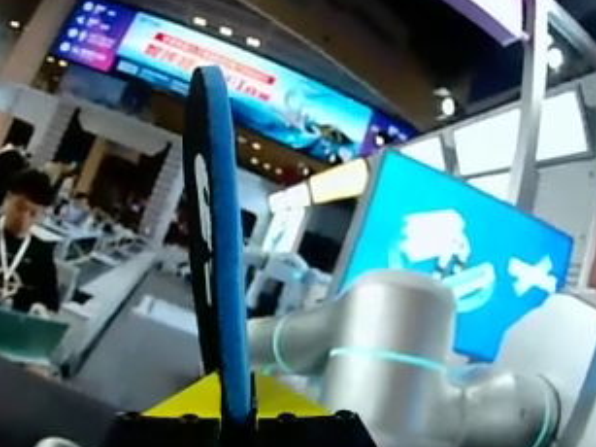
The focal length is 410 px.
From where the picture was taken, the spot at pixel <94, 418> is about 0.82 metres away.
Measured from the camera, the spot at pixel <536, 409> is 0.39 metres away.
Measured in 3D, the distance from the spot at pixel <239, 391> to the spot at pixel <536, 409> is 0.45 metres.
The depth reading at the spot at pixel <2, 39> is 5.43 metres.
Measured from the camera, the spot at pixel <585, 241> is 2.23 metres away.
